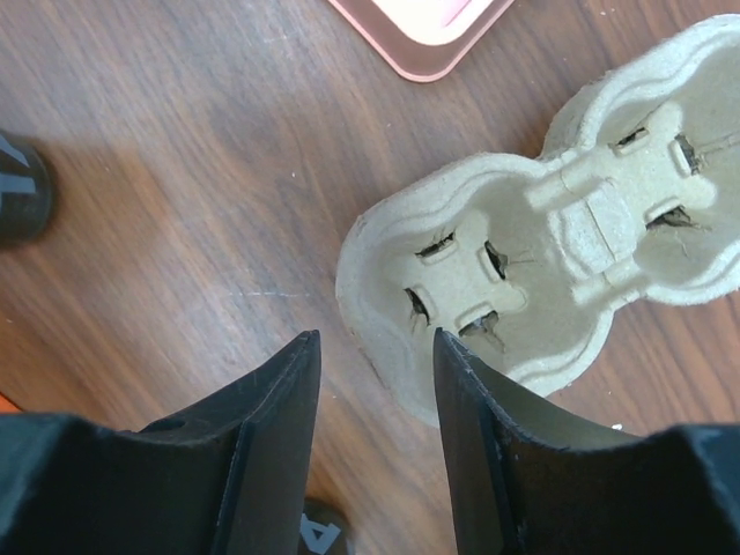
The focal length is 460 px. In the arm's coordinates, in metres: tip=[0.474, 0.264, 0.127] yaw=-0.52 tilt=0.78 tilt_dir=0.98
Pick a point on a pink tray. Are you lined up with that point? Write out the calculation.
Pink tray: at (422, 37)
Going straight down, the gripper lands at: (370, 321)
Error right in the picture ≈ 0.026 m
Error up in the picture ≈ 0.124 m
Picture right, in the arm's axes = (cos(yaw), sin(yaw)) = (cos(-0.52), sin(-0.52)) = (0.868, -0.497)
Picture up, in the arm's axes = (-sin(yaw), cos(yaw)) = (0.497, 0.868)
Move = error right × picture right + error up × picture up = 0.026 × (0.868, -0.497) + 0.124 × (0.497, 0.868) = (0.084, 0.095) m
Target = tip + move = (0.474, 0.264) + (0.084, 0.095) = (0.558, 0.359) m
Distance to move = √(0.084² + 0.095²) = 0.127 m
Lined up (within 0.02 m)? 0.127 ≥ 0.02, so no
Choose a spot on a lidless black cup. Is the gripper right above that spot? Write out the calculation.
Lidless black cup: at (27, 190)
Going straight down, the gripper lands at: (370, 321)
Error right in the picture ≈ -0.160 m
Error up in the picture ≈ 0.056 m
Picture right, in the arm's axes = (cos(yaw), sin(yaw)) = (cos(-0.52), sin(-0.52)) = (0.868, -0.497)
Picture up, in the arm's axes = (-sin(yaw), cos(yaw)) = (0.497, 0.868)
Move = error right × picture right + error up × picture up = -0.160 × (0.868, -0.497) + 0.056 × (0.497, 0.868) = (-0.111, 0.128) m
Target = tip + move = (0.474, 0.264) + (-0.111, 0.128) = (0.363, 0.392) m
Distance to move = √((-0.111)² + 0.128²) = 0.169 m
Lined up (within 0.02 m)? 0.169 ≥ 0.02, so no
